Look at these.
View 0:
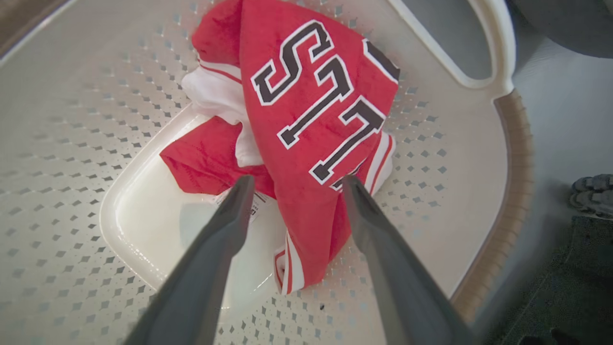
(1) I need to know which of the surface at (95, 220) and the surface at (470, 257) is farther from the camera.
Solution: That would be the surface at (95, 220).
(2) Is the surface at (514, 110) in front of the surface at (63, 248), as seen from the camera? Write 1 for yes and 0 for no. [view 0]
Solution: 1
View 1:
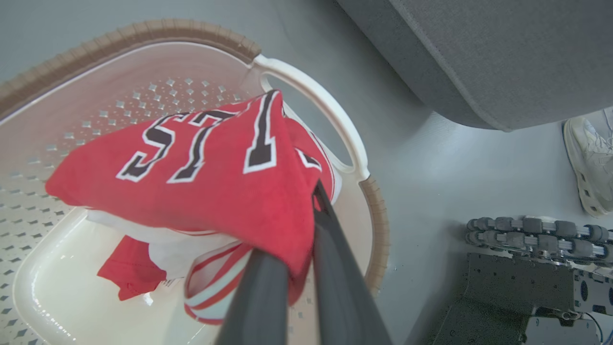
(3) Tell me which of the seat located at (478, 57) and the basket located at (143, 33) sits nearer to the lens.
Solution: That's the basket.
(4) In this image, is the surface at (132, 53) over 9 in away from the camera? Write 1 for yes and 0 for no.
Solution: 0
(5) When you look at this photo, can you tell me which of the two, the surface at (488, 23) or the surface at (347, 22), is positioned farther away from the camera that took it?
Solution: I'd go with the surface at (347, 22).
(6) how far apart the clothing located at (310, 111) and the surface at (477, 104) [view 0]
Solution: roughly 3.9 in
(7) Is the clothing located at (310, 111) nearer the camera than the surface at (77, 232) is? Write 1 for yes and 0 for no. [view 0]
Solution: 1
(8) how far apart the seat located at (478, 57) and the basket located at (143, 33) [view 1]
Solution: Straight line: 12.2 in.
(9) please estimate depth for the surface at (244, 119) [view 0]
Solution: Looks like 7.0 in.
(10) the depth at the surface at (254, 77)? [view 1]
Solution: Depth: 6.4 in.
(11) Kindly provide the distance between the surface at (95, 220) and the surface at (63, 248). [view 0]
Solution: I'd say 1.4 in.
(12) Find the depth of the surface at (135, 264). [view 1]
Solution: That's 8.8 in.
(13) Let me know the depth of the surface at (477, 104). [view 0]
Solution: Roughly 5.3 in.
